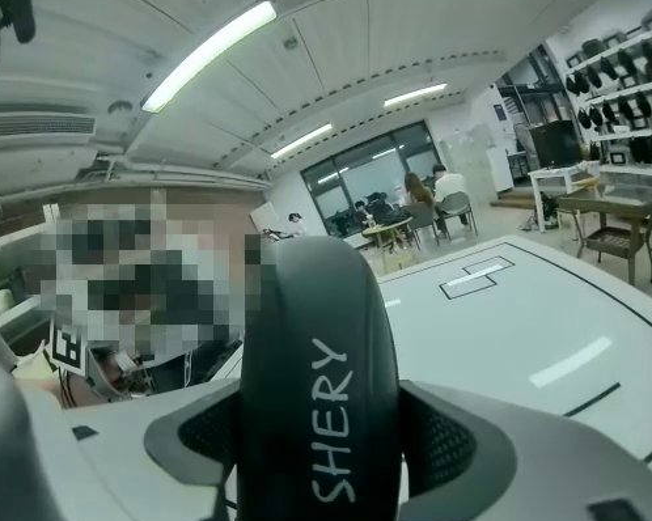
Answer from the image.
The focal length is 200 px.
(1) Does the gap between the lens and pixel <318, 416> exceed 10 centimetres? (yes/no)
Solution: no
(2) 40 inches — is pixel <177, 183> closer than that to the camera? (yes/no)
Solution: no
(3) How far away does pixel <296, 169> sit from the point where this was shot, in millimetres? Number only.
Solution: 4865
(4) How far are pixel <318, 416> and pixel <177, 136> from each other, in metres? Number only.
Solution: 3.200
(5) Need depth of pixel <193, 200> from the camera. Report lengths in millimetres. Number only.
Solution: 2747
